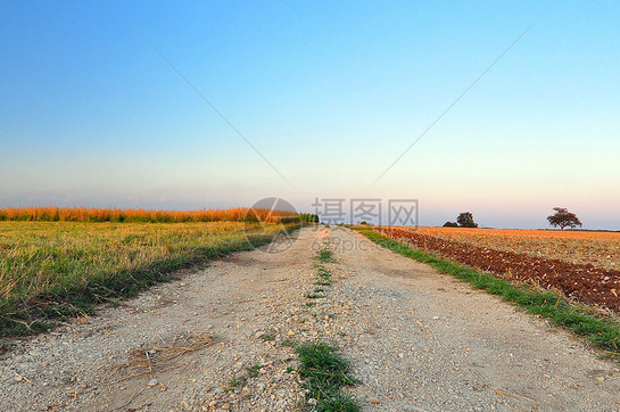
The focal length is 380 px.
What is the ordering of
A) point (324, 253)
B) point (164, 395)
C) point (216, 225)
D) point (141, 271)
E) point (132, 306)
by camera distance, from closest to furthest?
point (164, 395) → point (132, 306) → point (141, 271) → point (324, 253) → point (216, 225)

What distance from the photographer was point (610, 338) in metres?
4.98

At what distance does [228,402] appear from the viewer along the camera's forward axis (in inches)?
137

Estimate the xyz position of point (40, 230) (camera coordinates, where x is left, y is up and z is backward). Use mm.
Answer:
(14482, -1500, -21351)

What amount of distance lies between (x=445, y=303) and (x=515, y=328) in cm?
197

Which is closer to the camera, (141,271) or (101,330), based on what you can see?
(101,330)

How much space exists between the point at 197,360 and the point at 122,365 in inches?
33.1

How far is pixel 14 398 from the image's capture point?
3.65 metres

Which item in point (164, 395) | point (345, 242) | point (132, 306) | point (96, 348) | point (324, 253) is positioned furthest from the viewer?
point (345, 242)

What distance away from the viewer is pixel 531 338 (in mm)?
5513

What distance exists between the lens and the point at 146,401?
365 centimetres

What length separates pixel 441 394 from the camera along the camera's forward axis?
3746 millimetres

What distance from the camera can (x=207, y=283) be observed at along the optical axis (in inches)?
381

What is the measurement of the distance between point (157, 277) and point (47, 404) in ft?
18.8

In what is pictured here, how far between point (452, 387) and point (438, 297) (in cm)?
482

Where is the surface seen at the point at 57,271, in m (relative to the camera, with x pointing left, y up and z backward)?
(4.68, -1.28, -7.30)

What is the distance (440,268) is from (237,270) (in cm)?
697

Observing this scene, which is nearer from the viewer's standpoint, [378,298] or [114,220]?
[378,298]

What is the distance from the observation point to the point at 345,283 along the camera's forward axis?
31.1ft

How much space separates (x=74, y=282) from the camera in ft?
22.2

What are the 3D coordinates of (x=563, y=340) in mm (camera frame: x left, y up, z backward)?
(-3833, -2062, -5348)

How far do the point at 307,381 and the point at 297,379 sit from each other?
15cm

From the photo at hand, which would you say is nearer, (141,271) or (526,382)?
(526,382)
